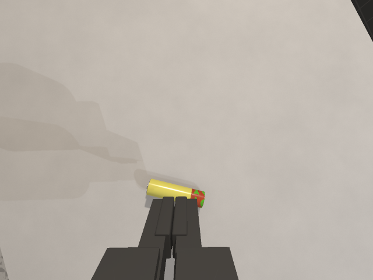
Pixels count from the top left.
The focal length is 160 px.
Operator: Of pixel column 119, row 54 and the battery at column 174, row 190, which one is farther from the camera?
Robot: pixel column 119, row 54
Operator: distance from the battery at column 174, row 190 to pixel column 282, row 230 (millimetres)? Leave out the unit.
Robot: 110
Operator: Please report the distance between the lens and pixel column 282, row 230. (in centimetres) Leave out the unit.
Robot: 15.1
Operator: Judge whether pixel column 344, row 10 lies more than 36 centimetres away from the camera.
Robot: no
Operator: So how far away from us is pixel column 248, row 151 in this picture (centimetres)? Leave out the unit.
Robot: 15.7
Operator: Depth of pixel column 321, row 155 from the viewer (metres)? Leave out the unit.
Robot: 0.159
